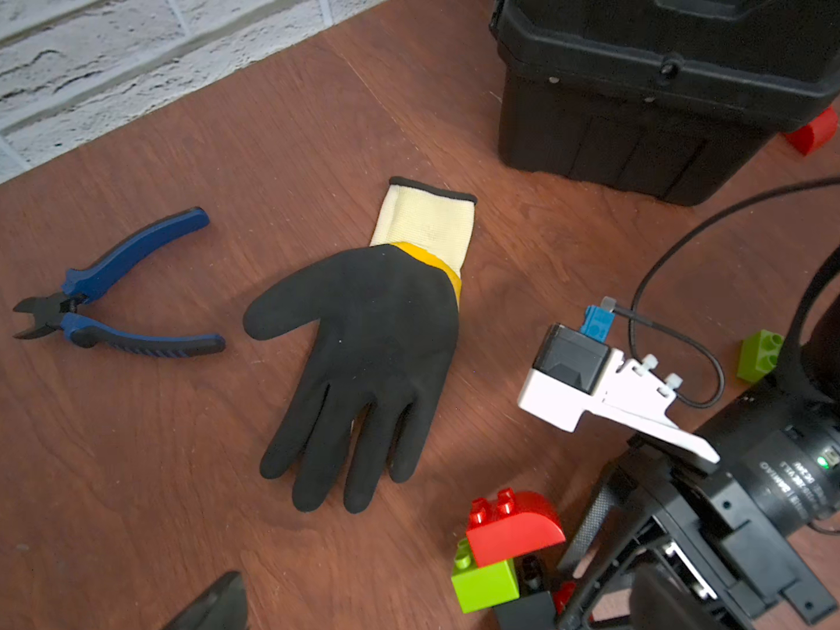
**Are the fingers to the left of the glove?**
no

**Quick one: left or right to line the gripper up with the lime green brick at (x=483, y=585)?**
right

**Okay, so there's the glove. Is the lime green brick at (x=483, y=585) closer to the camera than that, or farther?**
closer

